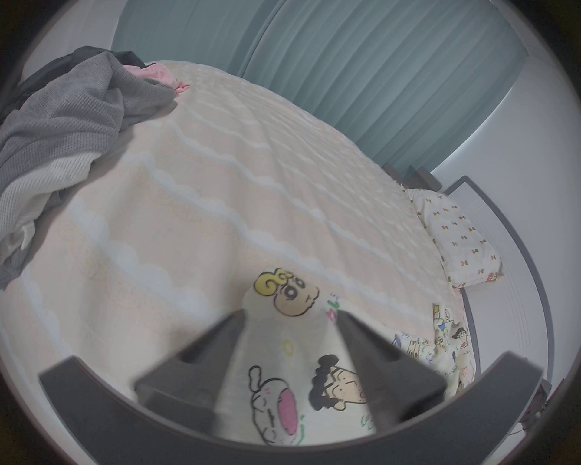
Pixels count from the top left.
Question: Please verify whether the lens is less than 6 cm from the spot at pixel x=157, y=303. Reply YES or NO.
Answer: NO

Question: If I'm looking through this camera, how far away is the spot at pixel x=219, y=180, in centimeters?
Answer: about 15.1 cm

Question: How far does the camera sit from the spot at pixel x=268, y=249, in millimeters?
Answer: about 133 mm

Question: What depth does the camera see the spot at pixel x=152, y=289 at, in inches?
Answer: about 2.9 in

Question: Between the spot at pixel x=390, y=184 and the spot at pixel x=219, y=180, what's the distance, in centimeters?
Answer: about 80.8 cm

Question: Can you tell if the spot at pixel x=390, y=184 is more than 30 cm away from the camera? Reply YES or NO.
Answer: YES

